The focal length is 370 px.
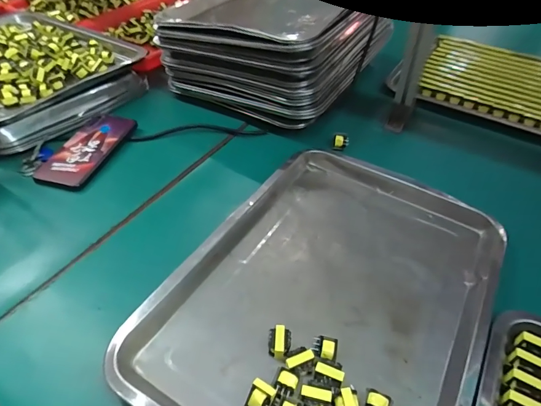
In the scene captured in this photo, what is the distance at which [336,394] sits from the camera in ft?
0.975

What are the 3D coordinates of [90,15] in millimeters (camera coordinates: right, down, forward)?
(-426, -446, 895)

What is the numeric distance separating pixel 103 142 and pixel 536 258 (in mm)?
712

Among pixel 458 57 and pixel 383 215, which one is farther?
pixel 458 57

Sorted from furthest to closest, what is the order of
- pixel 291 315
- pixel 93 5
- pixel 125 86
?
pixel 93 5
pixel 125 86
pixel 291 315

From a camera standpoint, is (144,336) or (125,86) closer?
(144,336)

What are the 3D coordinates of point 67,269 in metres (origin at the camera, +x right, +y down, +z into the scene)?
(-0.218, 0.071, 0.407)

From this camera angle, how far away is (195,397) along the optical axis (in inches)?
12.55

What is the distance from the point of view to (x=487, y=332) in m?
0.331

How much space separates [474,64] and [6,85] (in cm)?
83.6

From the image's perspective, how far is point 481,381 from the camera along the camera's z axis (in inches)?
11.90

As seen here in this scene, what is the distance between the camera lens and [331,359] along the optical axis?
32.0 centimetres

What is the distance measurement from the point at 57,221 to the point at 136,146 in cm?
16.0

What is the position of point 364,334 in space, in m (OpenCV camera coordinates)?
(0.093, 0.129, 0.358)

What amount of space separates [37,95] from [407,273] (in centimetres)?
59.9

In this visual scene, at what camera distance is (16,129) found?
1.835ft

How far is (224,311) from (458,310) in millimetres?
237

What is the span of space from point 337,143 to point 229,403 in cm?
38.1

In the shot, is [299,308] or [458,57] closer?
[299,308]

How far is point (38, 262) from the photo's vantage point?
442 mm

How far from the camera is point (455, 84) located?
66.5 cm

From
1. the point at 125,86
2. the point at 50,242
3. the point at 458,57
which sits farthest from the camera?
the point at 458,57

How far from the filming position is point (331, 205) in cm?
49.0
